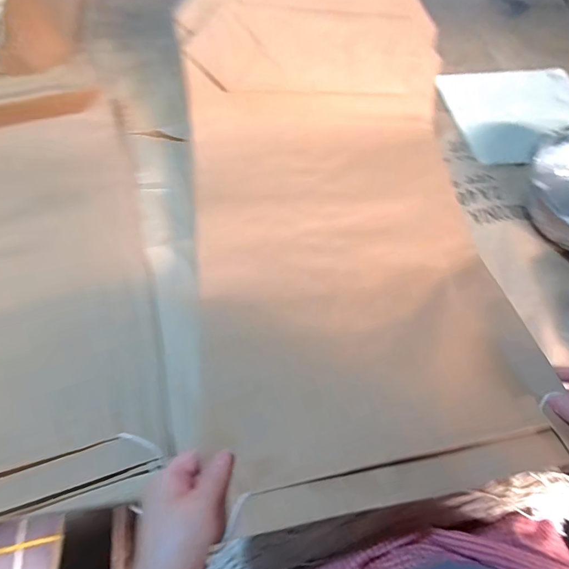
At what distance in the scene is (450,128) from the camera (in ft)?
2.092

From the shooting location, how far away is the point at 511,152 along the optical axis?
1.807 feet

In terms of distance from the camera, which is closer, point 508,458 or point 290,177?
point 508,458

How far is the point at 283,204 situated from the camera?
0.493 metres

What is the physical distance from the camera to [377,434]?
35.5 cm

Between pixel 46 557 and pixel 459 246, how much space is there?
0.713 m

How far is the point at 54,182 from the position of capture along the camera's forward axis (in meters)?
0.588

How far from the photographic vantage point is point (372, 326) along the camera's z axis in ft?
1.390

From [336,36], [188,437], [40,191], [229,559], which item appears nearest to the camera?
[188,437]

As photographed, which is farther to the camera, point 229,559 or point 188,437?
point 229,559

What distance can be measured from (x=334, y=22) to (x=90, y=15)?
1.974 feet

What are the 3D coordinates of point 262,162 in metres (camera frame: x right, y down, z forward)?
(-0.026, -0.162, 0.508)

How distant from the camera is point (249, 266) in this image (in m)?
0.448

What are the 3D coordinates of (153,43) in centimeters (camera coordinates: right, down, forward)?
(-24.8, -46.5, 76.1)

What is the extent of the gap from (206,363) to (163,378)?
0.083 metres

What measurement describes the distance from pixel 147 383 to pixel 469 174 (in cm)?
55.2

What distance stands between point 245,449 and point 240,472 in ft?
0.063

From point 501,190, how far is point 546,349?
25.9 centimetres

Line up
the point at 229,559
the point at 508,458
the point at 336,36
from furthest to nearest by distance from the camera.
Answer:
the point at 336,36
the point at 229,559
the point at 508,458

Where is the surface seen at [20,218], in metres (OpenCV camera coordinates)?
(-0.363, -0.092, 0.566)

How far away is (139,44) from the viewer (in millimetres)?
764

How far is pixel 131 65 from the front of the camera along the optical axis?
721 mm

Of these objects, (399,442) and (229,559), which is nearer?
(399,442)
